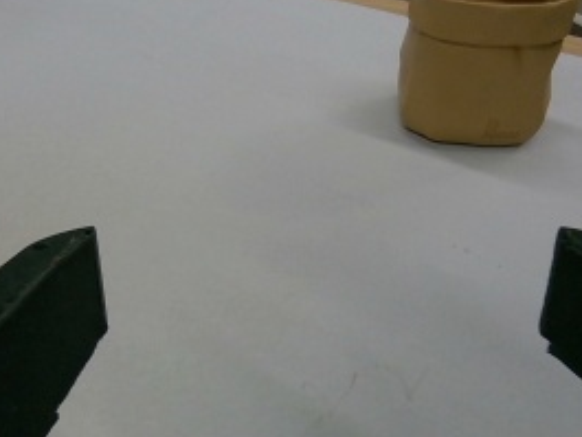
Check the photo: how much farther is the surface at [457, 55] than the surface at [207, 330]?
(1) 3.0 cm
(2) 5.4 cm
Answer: 2
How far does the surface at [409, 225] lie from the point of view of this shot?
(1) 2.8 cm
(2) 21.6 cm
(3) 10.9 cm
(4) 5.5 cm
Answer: 2
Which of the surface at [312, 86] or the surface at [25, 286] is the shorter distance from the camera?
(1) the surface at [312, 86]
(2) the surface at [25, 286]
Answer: 2
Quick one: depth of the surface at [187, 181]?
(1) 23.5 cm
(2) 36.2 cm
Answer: 1
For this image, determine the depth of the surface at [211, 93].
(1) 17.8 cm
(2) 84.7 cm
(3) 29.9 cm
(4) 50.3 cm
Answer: 3
